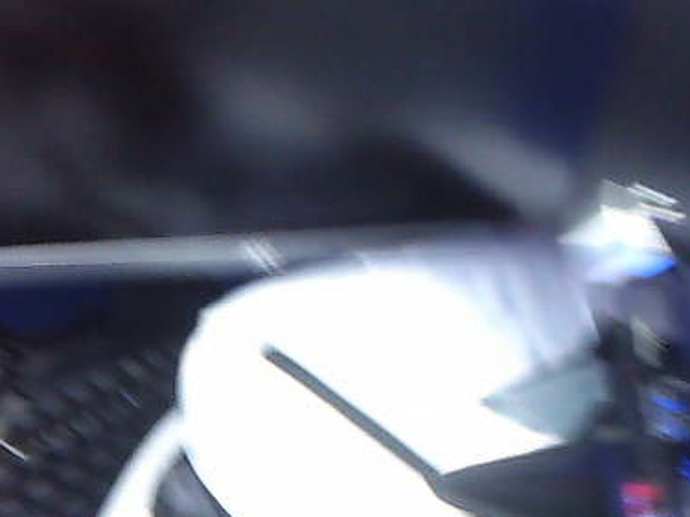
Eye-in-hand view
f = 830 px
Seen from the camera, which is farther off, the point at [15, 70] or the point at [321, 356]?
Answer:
point at [321, 356]
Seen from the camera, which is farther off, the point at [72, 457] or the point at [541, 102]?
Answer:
point at [541, 102]
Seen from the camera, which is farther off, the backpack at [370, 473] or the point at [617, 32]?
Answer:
point at [617, 32]
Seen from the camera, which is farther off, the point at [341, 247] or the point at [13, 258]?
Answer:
point at [341, 247]
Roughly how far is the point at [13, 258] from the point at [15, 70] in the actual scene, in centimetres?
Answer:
9.8
